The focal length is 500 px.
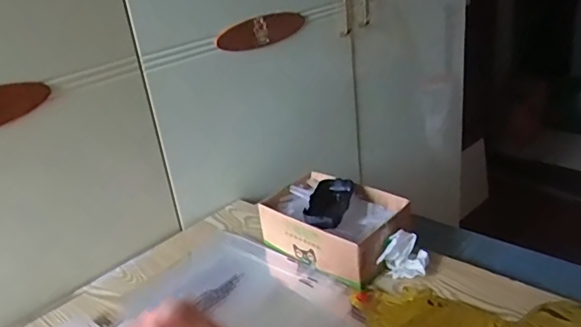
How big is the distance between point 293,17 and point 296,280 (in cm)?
48.9

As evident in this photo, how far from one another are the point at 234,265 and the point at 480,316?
325mm

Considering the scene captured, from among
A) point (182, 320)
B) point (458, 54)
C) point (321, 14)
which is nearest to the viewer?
point (182, 320)

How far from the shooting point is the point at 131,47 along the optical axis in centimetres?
69.6

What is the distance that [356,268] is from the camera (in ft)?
2.018

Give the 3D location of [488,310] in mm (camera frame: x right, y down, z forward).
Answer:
(232, 173, 584)

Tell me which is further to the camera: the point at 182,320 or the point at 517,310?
the point at 517,310

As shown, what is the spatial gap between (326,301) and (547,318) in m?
0.254

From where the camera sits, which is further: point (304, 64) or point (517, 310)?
point (304, 64)

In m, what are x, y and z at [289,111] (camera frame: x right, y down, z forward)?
(-0.002, -0.126, 1.192)

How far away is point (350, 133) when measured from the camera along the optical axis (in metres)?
1.194

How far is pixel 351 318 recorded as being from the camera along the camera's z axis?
0.600 m

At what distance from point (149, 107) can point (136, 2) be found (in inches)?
21.73

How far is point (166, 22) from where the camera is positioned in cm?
119.9

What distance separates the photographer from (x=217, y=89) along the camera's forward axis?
3.875 ft

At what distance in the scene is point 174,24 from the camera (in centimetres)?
119.7

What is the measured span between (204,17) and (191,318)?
91.3cm

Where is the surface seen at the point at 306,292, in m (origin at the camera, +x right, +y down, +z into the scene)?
(0.021, 0.168, 0.648)

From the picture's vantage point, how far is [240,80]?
1.159 metres

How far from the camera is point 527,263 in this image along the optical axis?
68.5cm

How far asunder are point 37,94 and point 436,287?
21.78 inches

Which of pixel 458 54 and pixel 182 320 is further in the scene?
pixel 458 54

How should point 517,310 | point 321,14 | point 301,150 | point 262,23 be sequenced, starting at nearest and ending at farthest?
point 517,310, point 262,23, point 321,14, point 301,150
